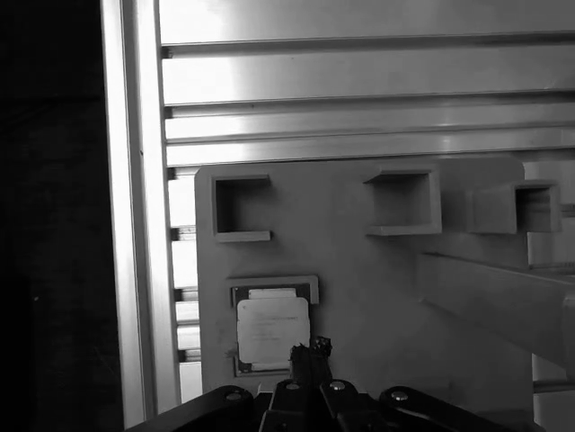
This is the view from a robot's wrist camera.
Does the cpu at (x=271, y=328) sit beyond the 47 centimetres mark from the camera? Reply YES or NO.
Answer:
NO
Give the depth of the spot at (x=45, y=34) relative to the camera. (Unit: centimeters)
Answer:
Around 101.5 centimetres
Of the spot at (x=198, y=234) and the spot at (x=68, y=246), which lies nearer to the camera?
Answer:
The spot at (x=198, y=234)
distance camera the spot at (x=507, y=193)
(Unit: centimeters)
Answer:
Around 19.6 centimetres
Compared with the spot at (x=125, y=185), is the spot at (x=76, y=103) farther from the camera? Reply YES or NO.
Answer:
YES
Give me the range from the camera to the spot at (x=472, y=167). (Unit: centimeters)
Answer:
Around 23.5 centimetres
